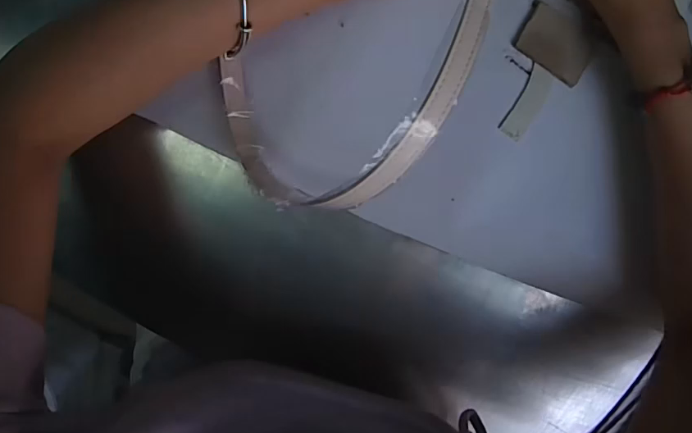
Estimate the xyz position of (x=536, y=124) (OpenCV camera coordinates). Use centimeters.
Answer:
(12.0, -5.5, 29.8)

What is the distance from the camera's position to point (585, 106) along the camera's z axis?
297 millimetres

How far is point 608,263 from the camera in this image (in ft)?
1.06

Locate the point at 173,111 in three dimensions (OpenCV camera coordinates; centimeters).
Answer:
(-10.9, -6.3, 29.9)

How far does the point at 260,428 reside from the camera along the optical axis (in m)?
0.23

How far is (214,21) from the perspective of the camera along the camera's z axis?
24.5cm

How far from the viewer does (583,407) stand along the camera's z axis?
1.128 feet

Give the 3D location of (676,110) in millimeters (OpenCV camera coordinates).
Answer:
(190, -51, 239)

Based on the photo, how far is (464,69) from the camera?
0.22 meters

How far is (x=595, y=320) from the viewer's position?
1.114ft

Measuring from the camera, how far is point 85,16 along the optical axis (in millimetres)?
228

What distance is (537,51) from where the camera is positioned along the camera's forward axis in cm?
29.0
